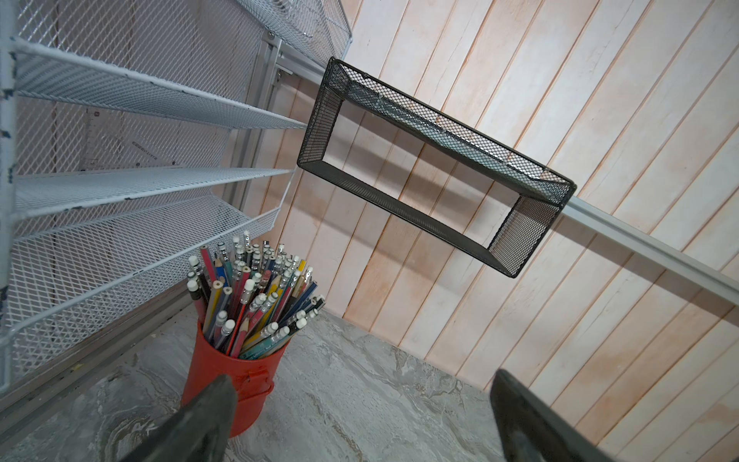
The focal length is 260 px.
Give me the side offset to the pencil cup, measured from the fingertips. In mm, please. A rough figure will do. Leave out the unit. Use signs: + is right. -104
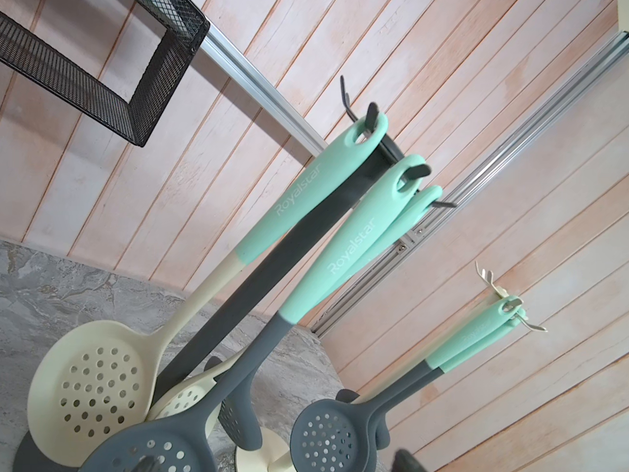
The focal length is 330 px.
Give me the side offset to the teal handle @ (342, 155), measured from the fingertips. In mm, please. A rough figure will do. Leave out the unit. Use signs: + is right. +33
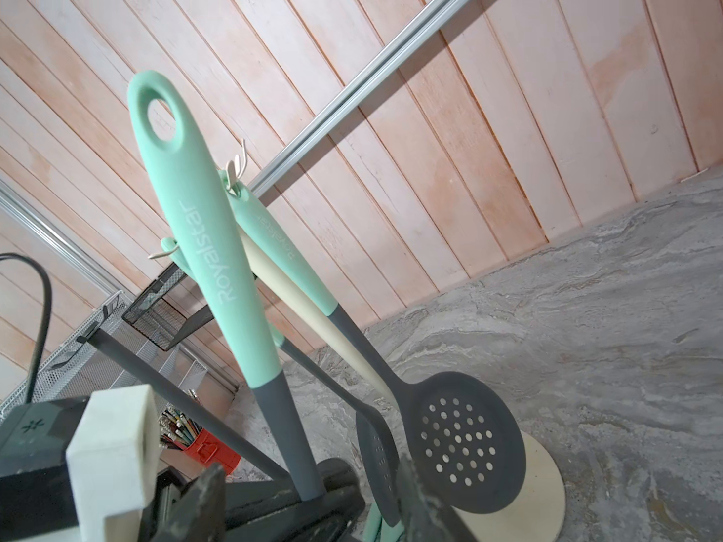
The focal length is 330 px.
Give me the side offset to the teal handle @ (240, 309), measured from the fingertips. In mm, please. A rough figure will do. Leave out the unit. Use signs: + is right. -28
